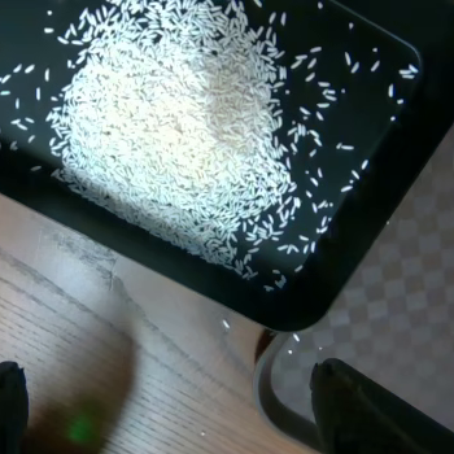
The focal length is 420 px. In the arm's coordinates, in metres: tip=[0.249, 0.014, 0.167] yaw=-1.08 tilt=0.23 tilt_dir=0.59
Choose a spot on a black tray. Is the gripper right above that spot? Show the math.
Black tray: pixel (435, 27)
Going straight down, the gripper lands at: (170, 225)
Offset right in the image ≈ 0.135 m
Offset up in the image ≈ 0.113 m
Image right, in the arm's axes = (cos(yaw), sin(yaw)) = (cos(-1.08), sin(-1.08)) = (0.471, -0.882)
Image up, in the arm's axes = (-sin(yaw), cos(yaw)) = (0.882, 0.471)
Move = offset right × image right + offset up × image up = 0.135 × (0.471, -0.882) + 0.113 × (0.882, 0.471) = (0.163, -0.066) m
New position = tip + move = (0.249, 0.014) + (0.163, -0.066) = (0.412, -0.052) m
Distance to move = √(0.163² + (-0.066)²) = 0.176 m
Lined up (within 0.02 m)? 0.176 ≥ 0.02, so no
